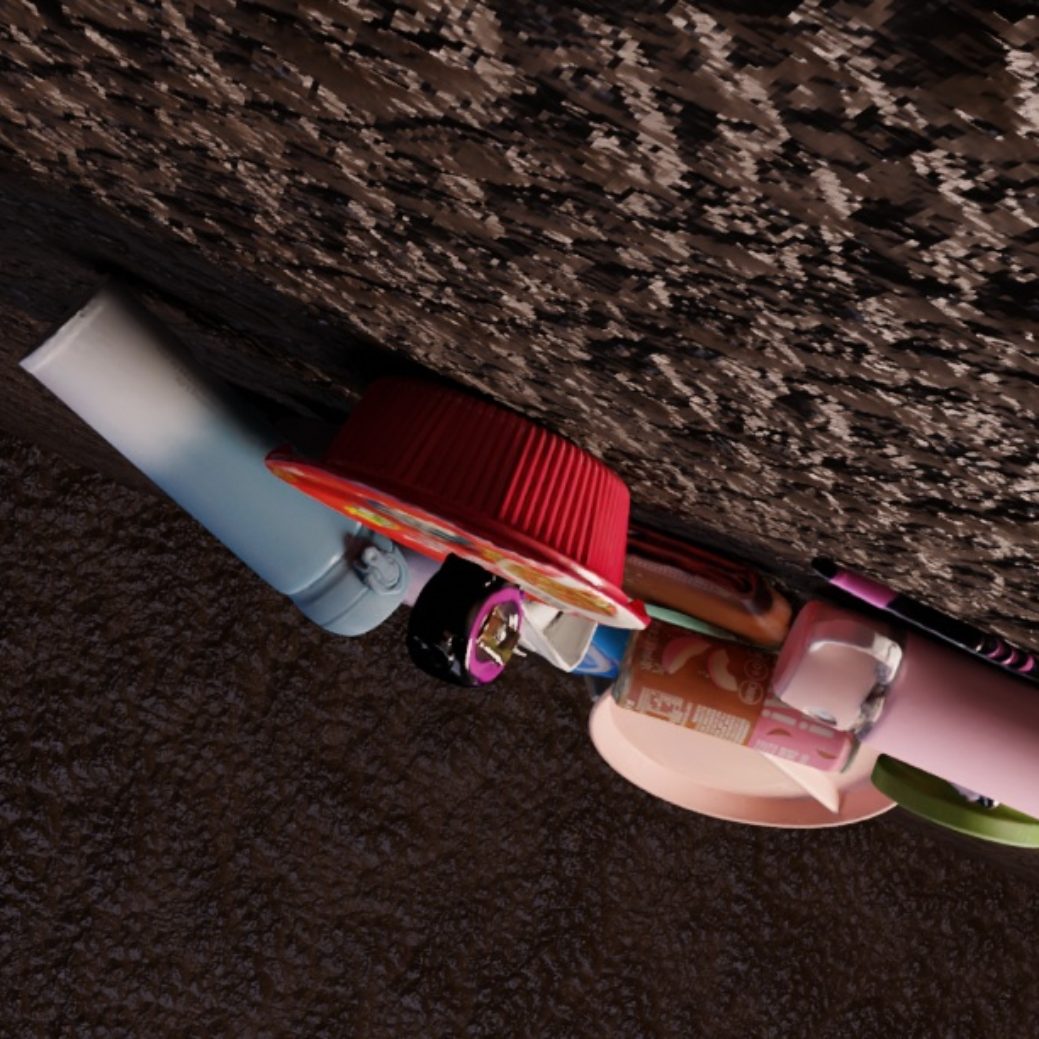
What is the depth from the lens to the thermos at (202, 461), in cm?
80.8
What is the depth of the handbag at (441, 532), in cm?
93.9
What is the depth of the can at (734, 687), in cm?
92.3
